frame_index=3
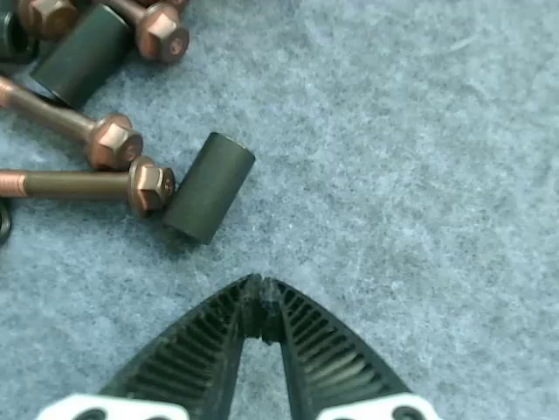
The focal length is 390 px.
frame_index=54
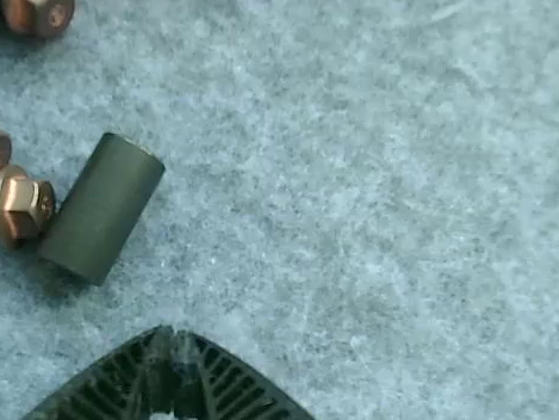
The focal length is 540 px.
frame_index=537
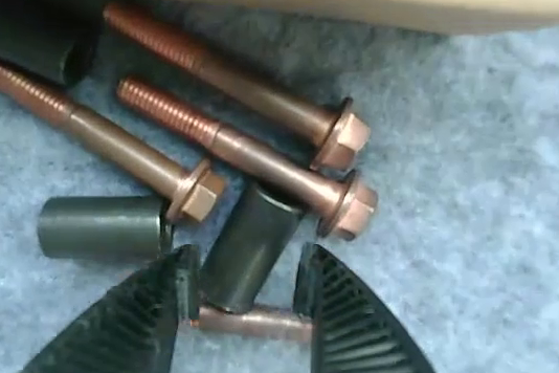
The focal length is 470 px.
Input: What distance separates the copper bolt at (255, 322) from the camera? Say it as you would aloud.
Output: thirteen centimetres
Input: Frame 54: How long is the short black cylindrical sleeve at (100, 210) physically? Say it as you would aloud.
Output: three centimetres
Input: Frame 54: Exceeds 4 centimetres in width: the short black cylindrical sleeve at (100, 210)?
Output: no
